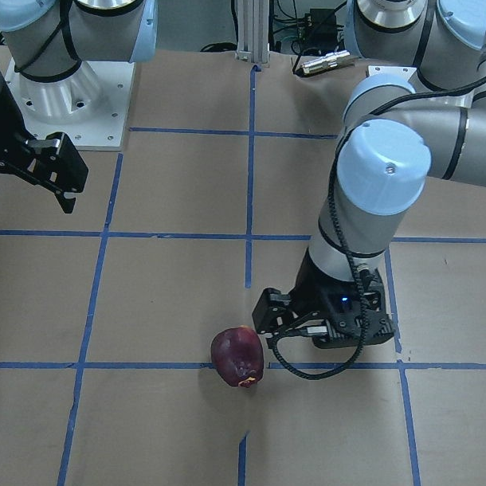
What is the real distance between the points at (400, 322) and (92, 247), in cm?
53.4
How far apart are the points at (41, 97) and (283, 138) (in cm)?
45.3
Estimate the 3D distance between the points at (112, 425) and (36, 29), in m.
0.65
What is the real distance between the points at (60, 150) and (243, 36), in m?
0.75
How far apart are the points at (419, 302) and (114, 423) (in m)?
0.51
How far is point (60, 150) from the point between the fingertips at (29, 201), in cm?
12.0
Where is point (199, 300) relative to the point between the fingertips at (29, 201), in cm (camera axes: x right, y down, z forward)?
13.2, 11.6, 30.8
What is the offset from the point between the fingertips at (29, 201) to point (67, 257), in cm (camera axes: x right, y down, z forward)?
-9.6, 4.5, 33.9
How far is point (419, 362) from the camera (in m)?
0.87
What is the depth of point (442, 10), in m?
0.93
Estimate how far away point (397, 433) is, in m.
0.81
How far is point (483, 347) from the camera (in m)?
0.89
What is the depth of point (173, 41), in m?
2.25
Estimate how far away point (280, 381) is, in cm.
83.7
